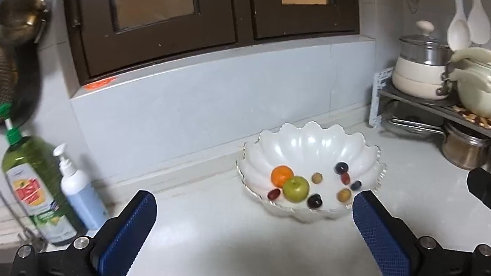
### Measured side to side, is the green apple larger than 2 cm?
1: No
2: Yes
2: Yes

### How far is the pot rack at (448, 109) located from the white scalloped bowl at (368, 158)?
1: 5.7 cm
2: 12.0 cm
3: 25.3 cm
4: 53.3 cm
3: 25.3 cm

